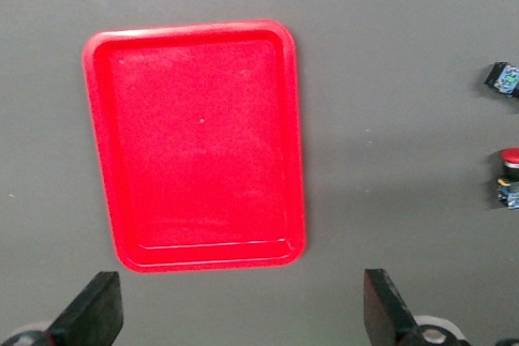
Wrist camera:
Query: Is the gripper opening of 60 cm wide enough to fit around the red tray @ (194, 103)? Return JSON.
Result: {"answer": true}
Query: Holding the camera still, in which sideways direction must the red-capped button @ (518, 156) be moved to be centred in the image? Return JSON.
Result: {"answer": "left"}
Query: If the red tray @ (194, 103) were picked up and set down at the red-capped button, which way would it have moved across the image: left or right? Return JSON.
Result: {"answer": "right"}
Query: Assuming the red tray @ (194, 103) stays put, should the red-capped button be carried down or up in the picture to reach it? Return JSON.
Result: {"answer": "up"}
